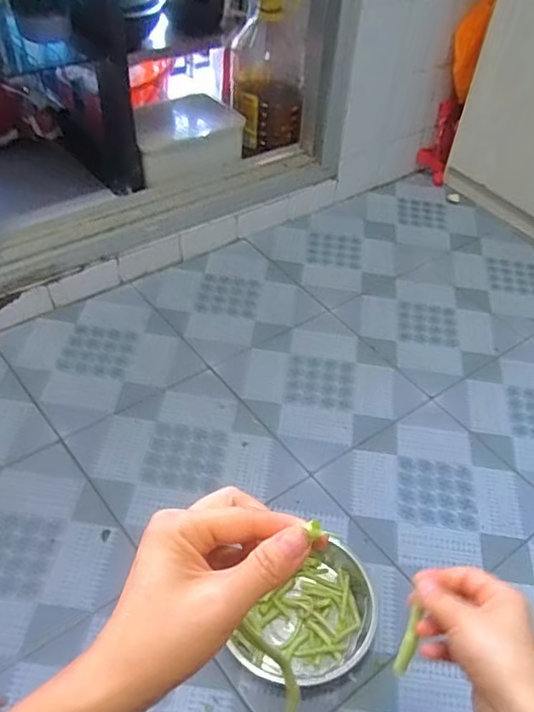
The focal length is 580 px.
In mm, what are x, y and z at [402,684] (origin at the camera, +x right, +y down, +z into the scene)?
(177, 428, 695)

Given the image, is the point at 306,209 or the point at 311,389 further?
the point at 306,209

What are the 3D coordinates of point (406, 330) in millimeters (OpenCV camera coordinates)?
(279, -46, 1173)

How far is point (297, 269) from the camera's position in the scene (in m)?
1.296

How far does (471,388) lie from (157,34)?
3.607ft

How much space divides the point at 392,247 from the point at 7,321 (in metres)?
0.827

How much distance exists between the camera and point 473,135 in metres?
1.446

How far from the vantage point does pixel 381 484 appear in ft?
3.027

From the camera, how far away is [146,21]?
4.689ft

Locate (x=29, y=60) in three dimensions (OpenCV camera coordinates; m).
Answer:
(-0.490, -0.598, 1.337)

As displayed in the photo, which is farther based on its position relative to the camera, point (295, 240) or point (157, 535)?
point (295, 240)

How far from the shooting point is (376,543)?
0.845 metres

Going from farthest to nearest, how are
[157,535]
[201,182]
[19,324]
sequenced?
[201,182], [19,324], [157,535]

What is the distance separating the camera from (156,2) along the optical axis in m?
1.413

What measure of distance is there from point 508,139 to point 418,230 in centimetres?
27.2

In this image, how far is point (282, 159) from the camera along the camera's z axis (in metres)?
1.389

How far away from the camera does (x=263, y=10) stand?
126.7 cm

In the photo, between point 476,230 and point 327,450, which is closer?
point 327,450

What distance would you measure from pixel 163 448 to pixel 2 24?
91.5 centimetres

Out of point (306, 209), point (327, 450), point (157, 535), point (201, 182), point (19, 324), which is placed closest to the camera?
point (157, 535)

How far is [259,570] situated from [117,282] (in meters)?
1.018

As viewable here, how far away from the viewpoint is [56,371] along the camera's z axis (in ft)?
3.426

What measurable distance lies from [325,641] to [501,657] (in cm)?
46.1
